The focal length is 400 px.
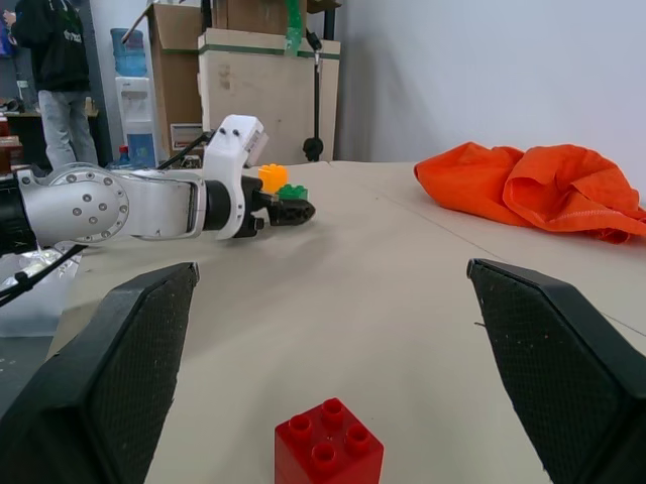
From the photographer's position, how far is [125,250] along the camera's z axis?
1.272ft

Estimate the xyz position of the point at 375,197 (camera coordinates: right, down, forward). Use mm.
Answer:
(90, -68, 609)

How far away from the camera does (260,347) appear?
0.851 ft

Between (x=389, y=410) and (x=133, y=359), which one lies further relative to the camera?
(x=389, y=410)

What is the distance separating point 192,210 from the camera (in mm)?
337

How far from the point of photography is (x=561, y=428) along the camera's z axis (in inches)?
2.66

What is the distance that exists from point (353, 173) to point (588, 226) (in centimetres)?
39.5

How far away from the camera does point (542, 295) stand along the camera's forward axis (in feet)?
0.243

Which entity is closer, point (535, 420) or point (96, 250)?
point (535, 420)

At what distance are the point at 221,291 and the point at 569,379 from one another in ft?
0.938

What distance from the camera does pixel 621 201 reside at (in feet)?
1.602

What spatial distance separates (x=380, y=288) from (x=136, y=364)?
284 mm

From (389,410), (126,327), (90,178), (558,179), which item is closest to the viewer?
(126,327)

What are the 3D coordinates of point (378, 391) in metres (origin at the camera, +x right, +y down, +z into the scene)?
(0.035, 0.086, 0.226)

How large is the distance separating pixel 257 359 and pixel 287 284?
3.87 inches

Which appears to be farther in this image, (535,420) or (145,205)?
(145,205)

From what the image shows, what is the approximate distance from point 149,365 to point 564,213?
542 mm

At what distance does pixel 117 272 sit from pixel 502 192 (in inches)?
18.29

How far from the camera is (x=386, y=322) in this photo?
292 mm

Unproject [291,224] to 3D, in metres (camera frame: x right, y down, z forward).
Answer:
(-0.031, -0.020, 0.469)

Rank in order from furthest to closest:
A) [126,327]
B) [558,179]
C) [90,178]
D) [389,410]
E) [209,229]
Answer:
[558,179] → [209,229] → [90,178] → [389,410] → [126,327]

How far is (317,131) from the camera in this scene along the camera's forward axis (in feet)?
4.252

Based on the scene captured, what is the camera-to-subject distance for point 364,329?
283mm
